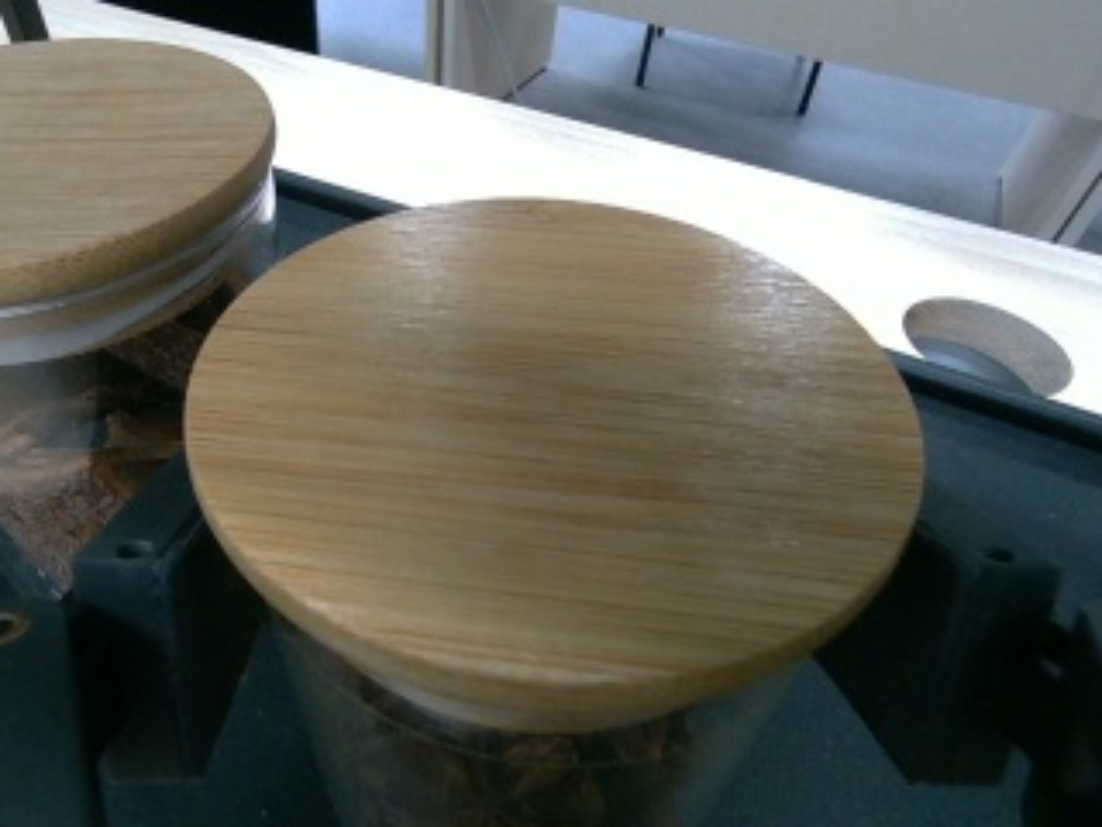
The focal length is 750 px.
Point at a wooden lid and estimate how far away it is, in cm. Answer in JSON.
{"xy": [556, 456], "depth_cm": 5.8}
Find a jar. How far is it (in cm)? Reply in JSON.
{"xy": [5, 208], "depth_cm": 8.8}
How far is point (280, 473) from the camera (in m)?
0.056
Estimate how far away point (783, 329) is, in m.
0.071
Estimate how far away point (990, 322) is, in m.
0.251
